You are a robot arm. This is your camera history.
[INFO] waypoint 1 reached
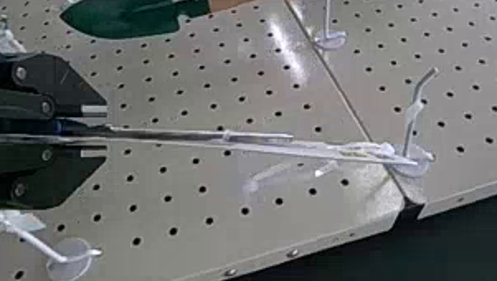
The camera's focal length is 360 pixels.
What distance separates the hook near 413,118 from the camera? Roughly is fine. It's about 0.25m away.
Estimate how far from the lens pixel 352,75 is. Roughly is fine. 0.37m.
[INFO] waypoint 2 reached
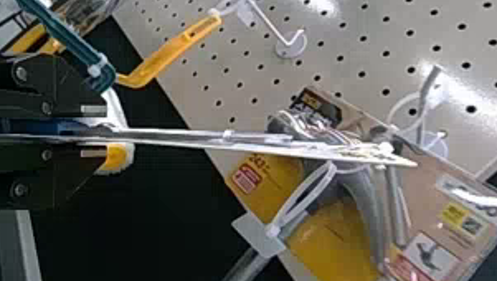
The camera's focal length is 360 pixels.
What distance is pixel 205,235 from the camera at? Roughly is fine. The camera is 0.32m from pixel 205,235.
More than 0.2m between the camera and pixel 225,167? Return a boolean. true
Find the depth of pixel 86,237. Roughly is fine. About 0.37m from the camera.
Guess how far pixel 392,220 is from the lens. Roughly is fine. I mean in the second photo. Approximately 0.18m.
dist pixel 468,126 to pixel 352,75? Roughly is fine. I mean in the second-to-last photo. It comes to 0.12m.
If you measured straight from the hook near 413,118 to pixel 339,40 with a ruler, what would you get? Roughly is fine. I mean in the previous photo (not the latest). Roughly 0.18m.
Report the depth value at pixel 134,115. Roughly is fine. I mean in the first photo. The depth is 0.35m.
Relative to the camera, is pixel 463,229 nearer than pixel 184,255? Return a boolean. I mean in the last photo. true
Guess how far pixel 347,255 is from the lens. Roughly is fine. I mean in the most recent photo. It's roughly 0.19m from the lens.
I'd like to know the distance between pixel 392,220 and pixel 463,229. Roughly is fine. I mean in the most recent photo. Estimated: 0.03m.
